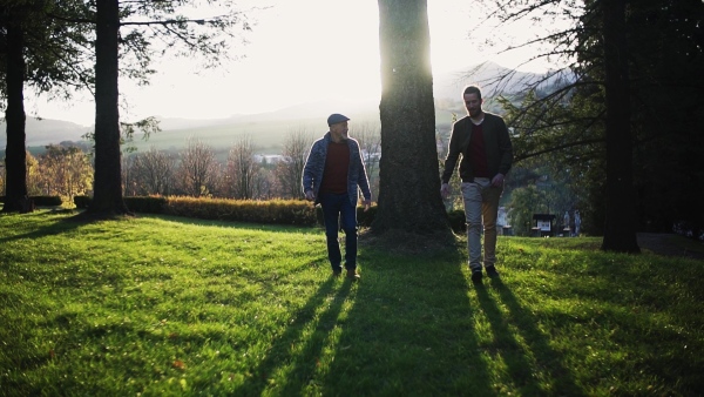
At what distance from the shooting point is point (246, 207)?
71.5 feet

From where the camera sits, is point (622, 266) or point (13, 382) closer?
point (13, 382)

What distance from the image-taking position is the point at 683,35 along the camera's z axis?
15.8 metres

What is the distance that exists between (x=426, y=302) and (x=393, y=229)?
108 inches

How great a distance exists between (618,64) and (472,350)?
9.67m

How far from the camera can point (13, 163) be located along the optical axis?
16234 mm

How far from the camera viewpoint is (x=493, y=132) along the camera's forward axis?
17.3 ft

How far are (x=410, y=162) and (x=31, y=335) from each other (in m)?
5.40

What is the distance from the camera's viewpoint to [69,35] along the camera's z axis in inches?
613

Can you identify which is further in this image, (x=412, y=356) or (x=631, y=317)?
(x=631, y=317)

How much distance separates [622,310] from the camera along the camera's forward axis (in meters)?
4.19

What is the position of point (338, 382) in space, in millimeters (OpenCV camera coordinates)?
(-94, 1274, 3035)

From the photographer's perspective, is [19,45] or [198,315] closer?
[198,315]

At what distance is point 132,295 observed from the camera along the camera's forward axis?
501cm

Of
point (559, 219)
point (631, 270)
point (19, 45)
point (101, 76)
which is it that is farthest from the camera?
point (559, 219)

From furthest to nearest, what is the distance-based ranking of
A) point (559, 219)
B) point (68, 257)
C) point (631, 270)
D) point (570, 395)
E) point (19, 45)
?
point (559, 219) > point (19, 45) > point (68, 257) > point (631, 270) > point (570, 395)

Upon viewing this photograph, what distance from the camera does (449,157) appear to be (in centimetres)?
550

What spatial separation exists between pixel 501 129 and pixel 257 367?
384 centimetres

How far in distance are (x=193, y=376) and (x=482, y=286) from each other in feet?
11.1

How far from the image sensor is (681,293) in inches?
189

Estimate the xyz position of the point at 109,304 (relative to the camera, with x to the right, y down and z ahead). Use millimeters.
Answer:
(-2596, 1138, 4688)

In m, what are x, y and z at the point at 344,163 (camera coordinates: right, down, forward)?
(-0.10, -0.45, 5.70)

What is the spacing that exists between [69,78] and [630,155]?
18898 mm
